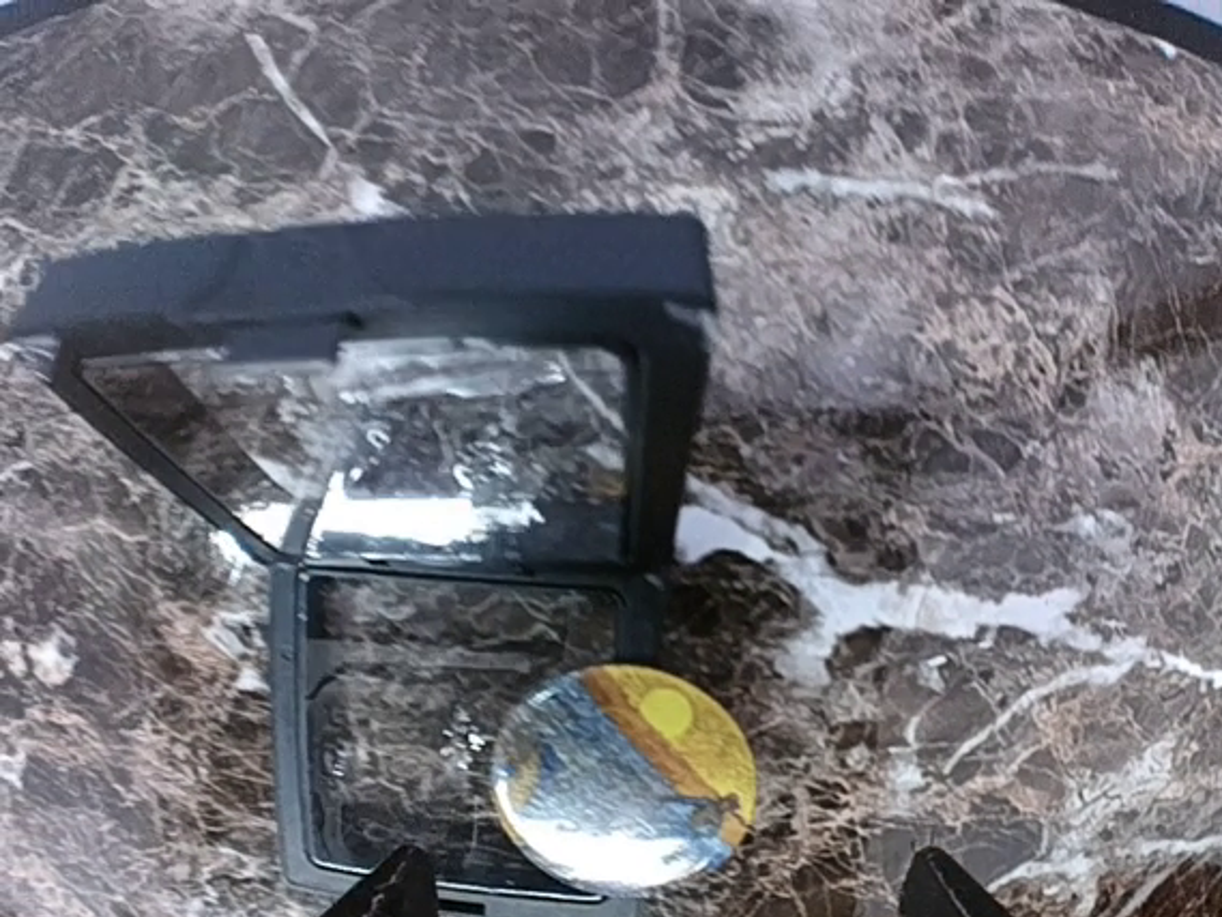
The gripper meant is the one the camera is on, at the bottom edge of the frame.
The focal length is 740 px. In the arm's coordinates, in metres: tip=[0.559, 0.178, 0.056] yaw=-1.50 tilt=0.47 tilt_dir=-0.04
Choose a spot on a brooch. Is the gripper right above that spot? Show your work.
Brooch: pixel (626, 778)
Going straight down, the gripper lands at: (663, 835)
Error right in the image ≈ -0.006 m
Error up in the image ≈ 0.010 m
Image right, in the arm's axes = (cos(yaw), sin(yaw)) = (cos(-1.50), sin(-1.50)) = (0.071, -0.997)
Image up, in the arm's axes = (-sin(yaw), cos(yaw)) = (0.997, 0.071)
Move = error right · image right + error up · image up = -0.006 · (0.071, -0.997) + 0.010 · (0.997, 0.071) = (0.010, 0.007) m
Target = tip + move = (0.559, 0.178) + (0.010, 0.007) = (0.569, 0.185) m
Length of the move = √(0.010² + 0.007²) = 0.012 m
Lined up (within 0.02 m)? 0.012 < 0.02, so yes
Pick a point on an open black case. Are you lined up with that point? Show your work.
Open black case: pixel (462, 645)
Going straight down, the gripper lands at: (663, 835)
Error right in the image ≈ -0.035 m
Error up in the image ≈ 0.030 m
Image right, in the arm's axes = (cos(yaw), sin(yaw)) = (cos(-1.50), sin(-1.50)) = (0.071, -0.997)
Image up, in the arm's axes = (-sin(yaw), cos(yaw)) = (0.997, 0.071)
Move = error right · image right + error up · image up = -0.035 · (0.071, -0.997) + 0.030 · (0.997, 0.071) = (0.027, 0.037) m
Target = tip + move = (0.559, 0.178) + (0.027, 0.037) = (0.586, 0.215) m
Length of the move = √(0.027² + 0.037²) = 0.046 m
Lined up (within 0.02 m)? 0.046 ≥ 0.02, so no
